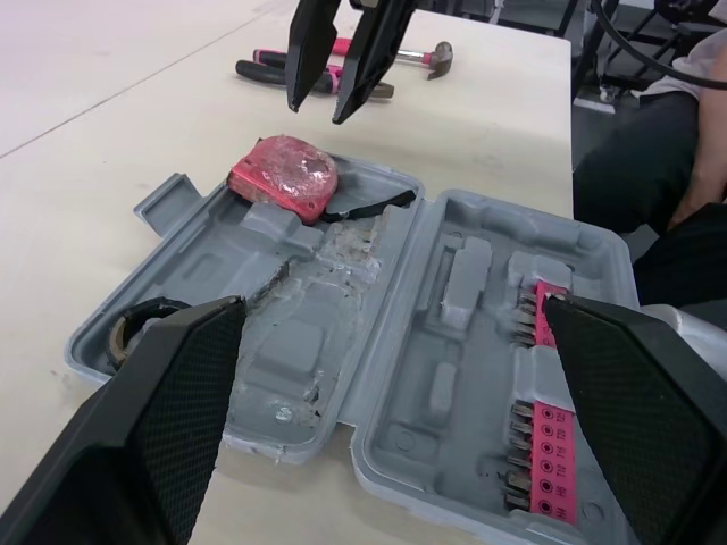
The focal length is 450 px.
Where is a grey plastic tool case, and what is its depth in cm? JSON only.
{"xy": [454, 295], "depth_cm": 22.8}
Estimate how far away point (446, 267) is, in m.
0.249
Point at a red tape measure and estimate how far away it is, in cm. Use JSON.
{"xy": [283, 176], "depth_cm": 27.7}
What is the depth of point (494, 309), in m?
0.238
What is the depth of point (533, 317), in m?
0.227
